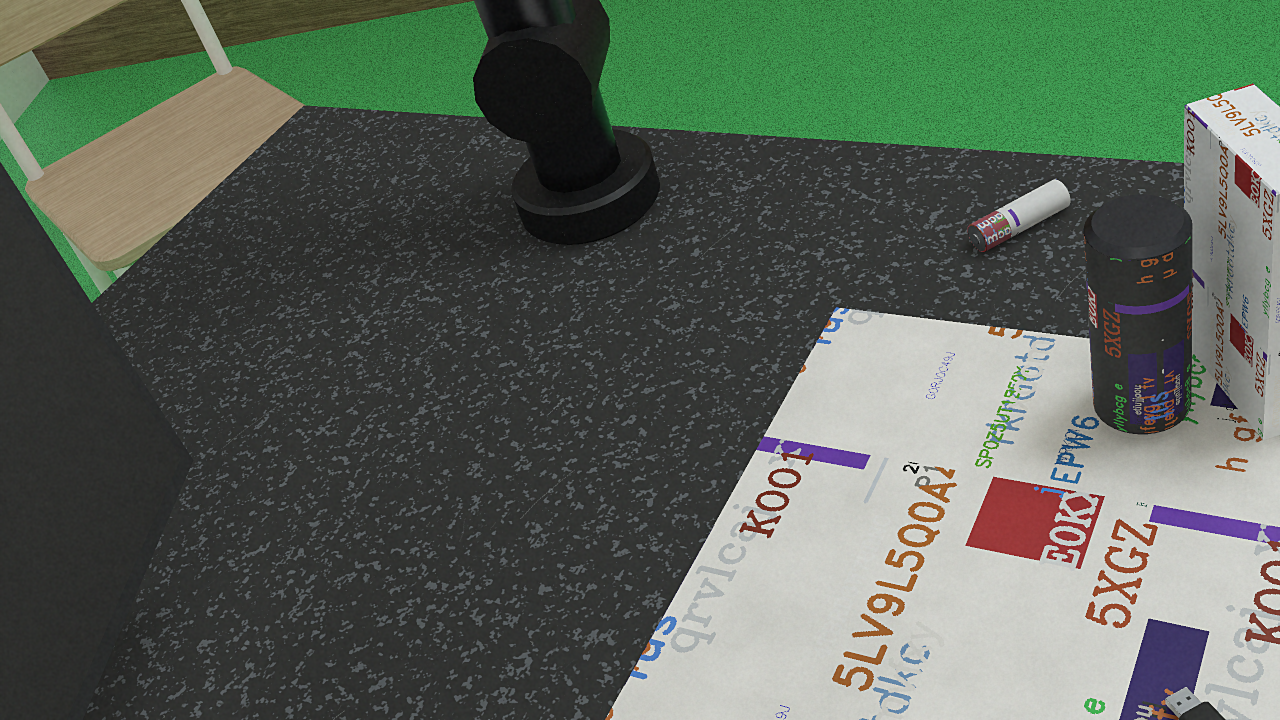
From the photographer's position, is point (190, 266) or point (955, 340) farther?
point (190, 266)

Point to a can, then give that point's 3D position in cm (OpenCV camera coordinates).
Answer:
(1140,312), at (26.0, -2.5, 72.5)

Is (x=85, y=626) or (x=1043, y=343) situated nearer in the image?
(x=85, y=626)

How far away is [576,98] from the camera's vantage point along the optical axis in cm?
98.8

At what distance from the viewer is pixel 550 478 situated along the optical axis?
88.2 centimetres

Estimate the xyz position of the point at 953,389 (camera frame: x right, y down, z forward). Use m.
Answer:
(0.191, 0.018, 0.851)

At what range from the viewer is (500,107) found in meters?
1.00

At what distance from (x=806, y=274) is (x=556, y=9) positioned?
0.26 metres

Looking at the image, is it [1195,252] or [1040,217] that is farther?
[1040,217]

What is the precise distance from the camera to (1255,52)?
2.59 m

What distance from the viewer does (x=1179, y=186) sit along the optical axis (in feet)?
3.09

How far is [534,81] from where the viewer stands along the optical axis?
98.3 cm

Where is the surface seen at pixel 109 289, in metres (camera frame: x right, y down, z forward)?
(-0.454, -0.060, 1.193)

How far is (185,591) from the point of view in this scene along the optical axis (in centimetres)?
88.8

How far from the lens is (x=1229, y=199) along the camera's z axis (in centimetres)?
70.9

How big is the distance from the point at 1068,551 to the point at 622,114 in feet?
7.74

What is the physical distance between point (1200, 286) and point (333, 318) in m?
0.62

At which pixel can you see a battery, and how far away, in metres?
[1018,215], 0.934 metres

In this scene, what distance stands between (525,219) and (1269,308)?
1.833 feet
